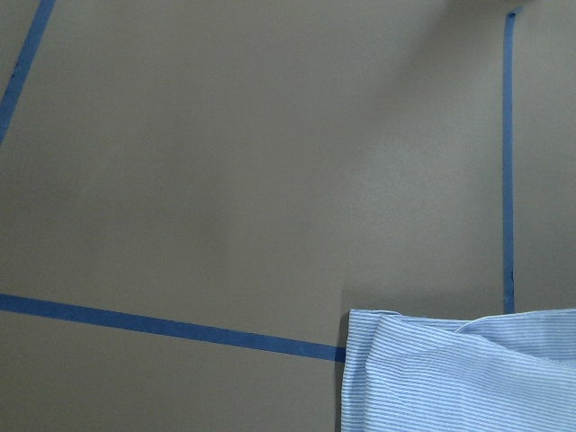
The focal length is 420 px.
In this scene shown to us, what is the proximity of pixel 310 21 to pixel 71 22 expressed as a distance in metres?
0.19

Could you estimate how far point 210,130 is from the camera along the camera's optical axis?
313 mm

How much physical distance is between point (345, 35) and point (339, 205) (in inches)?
6.06

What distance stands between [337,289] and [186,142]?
15.4 centimetres

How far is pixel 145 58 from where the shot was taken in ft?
1.04

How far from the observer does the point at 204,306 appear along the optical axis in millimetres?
282

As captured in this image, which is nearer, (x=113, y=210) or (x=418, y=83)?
(x=113, y=210)

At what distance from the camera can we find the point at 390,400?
28.7 centimetres

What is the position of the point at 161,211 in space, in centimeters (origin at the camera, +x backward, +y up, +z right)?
(-29.1, 0.5, -8.8)

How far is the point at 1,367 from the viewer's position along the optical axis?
0.815 ft

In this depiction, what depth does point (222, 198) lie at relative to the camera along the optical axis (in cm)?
30.3

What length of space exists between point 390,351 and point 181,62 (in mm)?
264

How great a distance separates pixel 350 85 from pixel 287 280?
172 mm

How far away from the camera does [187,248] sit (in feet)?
0.95

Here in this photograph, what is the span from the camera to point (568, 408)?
315mm

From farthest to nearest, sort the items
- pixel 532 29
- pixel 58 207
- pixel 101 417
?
pixel 532 29 > pixel 58 207 > pixel 101 417

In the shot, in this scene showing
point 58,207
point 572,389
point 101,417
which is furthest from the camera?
point 572,389

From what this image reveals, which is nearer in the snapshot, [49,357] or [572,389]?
[49,357]

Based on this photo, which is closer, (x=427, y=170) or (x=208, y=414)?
(x=208, y=414)

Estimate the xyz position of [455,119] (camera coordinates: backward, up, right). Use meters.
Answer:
(-0.365, 0.087, 0.146)

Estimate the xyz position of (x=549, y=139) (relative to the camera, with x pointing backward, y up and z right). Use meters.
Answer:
(-0.383, 0.072, 0.239)

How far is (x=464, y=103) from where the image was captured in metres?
0.37

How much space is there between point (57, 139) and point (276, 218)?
0.16m
